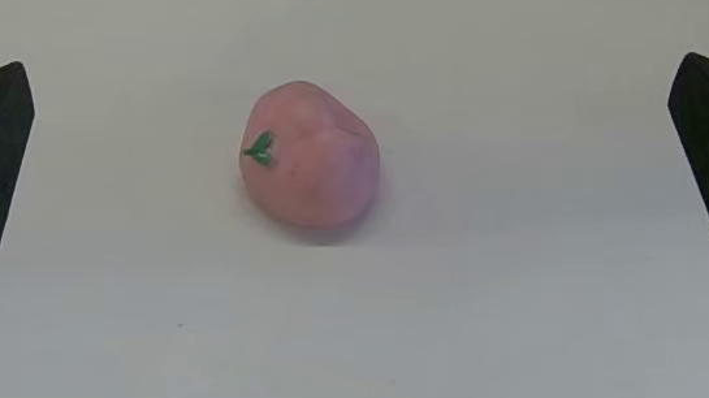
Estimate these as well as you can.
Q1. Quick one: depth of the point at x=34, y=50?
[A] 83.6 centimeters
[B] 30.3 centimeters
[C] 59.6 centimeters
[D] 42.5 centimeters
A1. [D]

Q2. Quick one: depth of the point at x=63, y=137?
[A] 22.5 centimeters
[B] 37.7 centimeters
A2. [B]

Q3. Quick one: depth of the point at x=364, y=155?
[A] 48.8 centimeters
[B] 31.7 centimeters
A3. [B]

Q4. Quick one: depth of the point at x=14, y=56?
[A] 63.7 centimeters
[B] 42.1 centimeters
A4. [B]

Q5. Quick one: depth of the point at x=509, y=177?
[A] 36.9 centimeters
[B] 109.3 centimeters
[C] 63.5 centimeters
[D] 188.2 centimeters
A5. [A]

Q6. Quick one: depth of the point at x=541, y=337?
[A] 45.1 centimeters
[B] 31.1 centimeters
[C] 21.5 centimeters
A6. [B]

